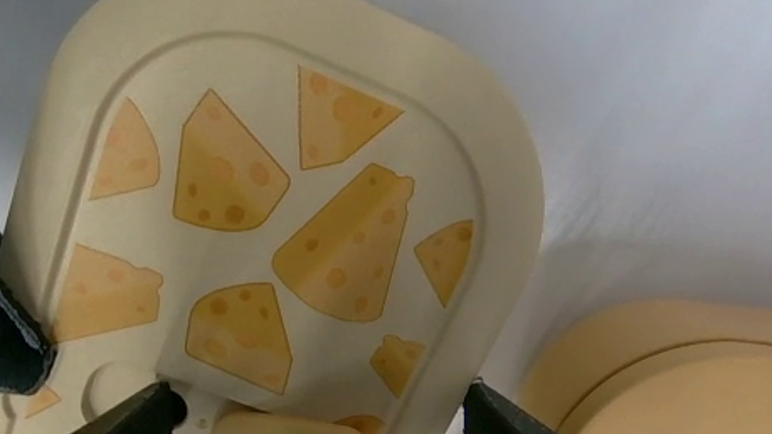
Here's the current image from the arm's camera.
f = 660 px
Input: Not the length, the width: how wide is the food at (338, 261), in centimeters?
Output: 2.0 centimeters
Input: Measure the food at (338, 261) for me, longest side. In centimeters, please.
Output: 3.0 centimeters
